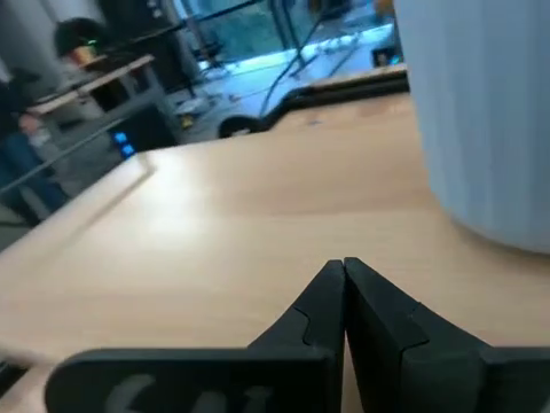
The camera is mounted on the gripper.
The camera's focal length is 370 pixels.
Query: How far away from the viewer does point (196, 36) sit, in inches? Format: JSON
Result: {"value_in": 168.6}
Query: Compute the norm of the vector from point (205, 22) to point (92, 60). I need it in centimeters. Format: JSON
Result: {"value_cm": 149.7}
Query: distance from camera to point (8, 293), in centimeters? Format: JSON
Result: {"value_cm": 22.3}
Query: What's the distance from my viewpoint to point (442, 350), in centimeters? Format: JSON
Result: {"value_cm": 5.5}
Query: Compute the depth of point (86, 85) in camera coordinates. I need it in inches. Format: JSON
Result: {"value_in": 126.1}
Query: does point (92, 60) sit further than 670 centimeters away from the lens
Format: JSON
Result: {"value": false}
